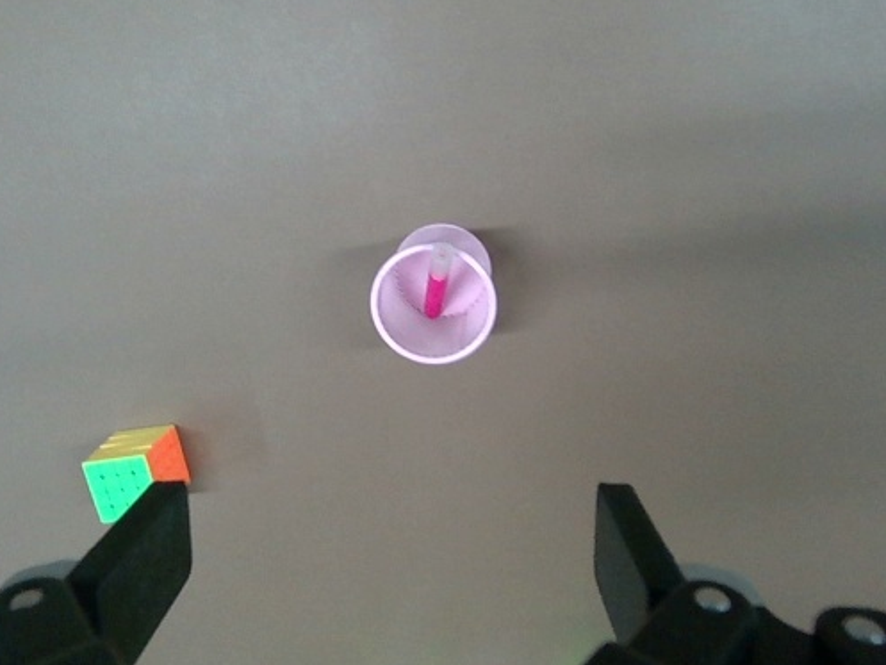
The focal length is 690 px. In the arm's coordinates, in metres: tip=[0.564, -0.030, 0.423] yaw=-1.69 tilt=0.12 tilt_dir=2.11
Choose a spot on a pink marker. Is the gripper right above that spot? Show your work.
Pink marker: pixel (441, 255)
Spot straight below the gripper: (473, 255)
Gap right in the picture ~ -0.017 m
Gap up in the picture ~ 0.015 m
Picture right, in the arm's axes = (cos(yaw), sin(yaw)) = (cos(-1.69), sin(-1.69)) = (-0.119, -0.993)
Picture up, in the arm's axes = (-sin(yaw), cos(yaw)) = (0.993, -0.119)
Move = gap right * picture right + gap up * picture up = -0.017 * (-0.119, -0.993) + 0.015 * (0.993, -0.119) = (0.017, 0.015) m
Goal = tip + move = (0.564, -0.030) + (0.017, 0.015) = (0.581, -0.015) m
Distance to move = sqrt(0.017**2 + 0.015**2) = 0.023 m
Lined up (within 0.02 m)? 0.023 >= 0.02, so no
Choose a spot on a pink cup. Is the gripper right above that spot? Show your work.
Pink cup: pixel (450, 337)
Spot straight below the gripper: (473, 255)
Gap right in the picture ~ -0.016 m
Gap up in the picture ~ -0.058 m
Picture right, in the arm's axes = (cos(yaw), sin(yaw)) = (cos(-1.69), sin(-1.69)) = (-0.119, -0.993)
Picture up, in the arm's axes = (-sin(yaw), cos(yaw)) = (0.993, -0.119)
Move = gap right * picture right + gap up * picture up = -0.016 * (-0.119, -0.993) + (-0.058) * (0.993, -0.119) = (-0.056, 0.023) m
Goal = tip + move = (0.564, -0.030) + (-0.056, 0.023) = (0.508, -0.007) m
Distance to move = sqrt((-0.056)**2 + 0.023**2) = 0.061 m
Lined up (within 0.02 m)? 0.061 >= 0.02, so no
